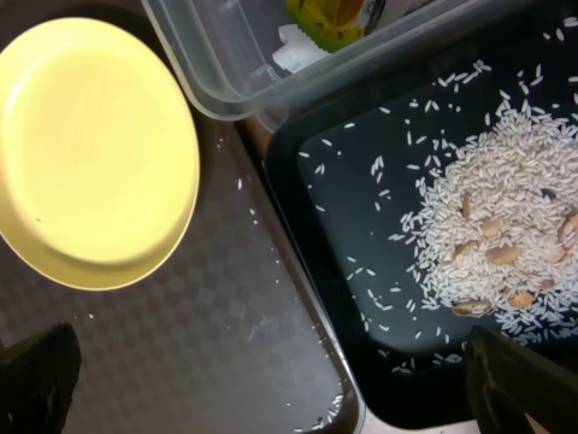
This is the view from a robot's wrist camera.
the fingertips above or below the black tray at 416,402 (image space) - above
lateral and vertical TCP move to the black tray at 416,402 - right 9.5 cm / down 13.9 cm
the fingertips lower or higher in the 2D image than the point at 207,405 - higher
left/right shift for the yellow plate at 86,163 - left 13.4 cm
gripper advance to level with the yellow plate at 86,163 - 20.4 cm
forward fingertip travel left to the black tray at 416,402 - 10.4 cm
